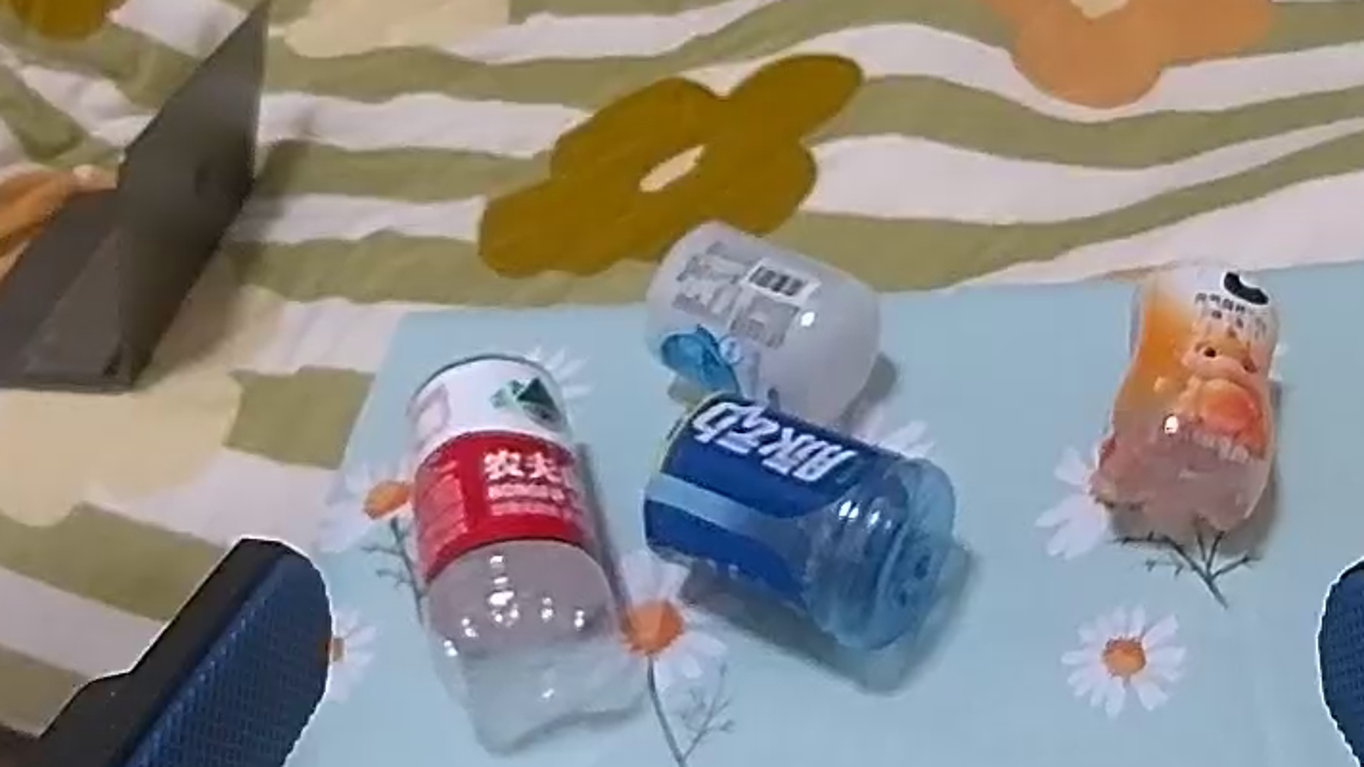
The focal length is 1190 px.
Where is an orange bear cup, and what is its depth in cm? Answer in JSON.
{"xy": [1196, 417], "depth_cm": 36.3}
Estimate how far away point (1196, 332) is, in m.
0.393
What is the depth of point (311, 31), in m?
1.070
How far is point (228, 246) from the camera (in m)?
0.906
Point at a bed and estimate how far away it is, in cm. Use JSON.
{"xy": [840, 0], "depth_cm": 98.0}
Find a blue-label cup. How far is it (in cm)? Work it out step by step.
Pixel: (803, 530)
Opposite edges: (766, 605), (849, 438)
Apparent size = sqrt((849 - 766)^2 + (605 - 438)^2) = 186 px
Actual size: about 5.9 cm
Depth = focal length * actual size / apparent size = 1190 * 5.9 / 186 = 37.7 cm
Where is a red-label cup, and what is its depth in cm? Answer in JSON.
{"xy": [512, 557], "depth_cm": 35.2}
